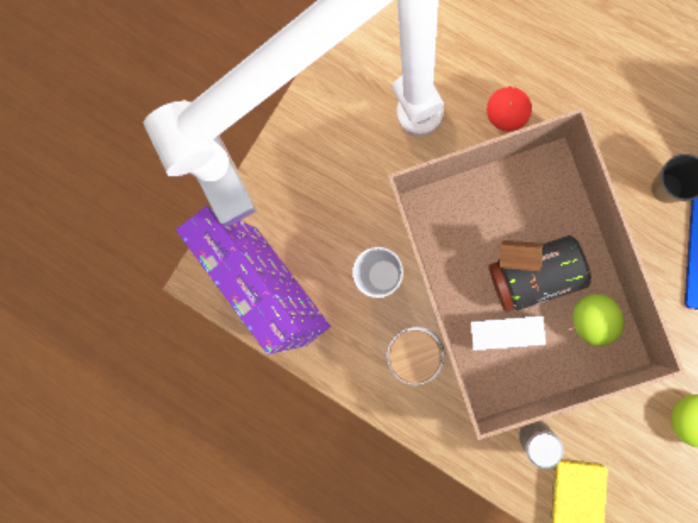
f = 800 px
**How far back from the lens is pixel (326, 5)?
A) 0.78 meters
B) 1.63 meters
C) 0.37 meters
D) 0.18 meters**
A)

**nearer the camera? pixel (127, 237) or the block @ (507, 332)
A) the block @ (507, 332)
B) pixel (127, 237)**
A)

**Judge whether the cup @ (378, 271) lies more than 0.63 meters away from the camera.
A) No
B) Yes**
B)

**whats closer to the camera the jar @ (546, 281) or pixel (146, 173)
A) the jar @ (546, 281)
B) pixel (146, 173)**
A)

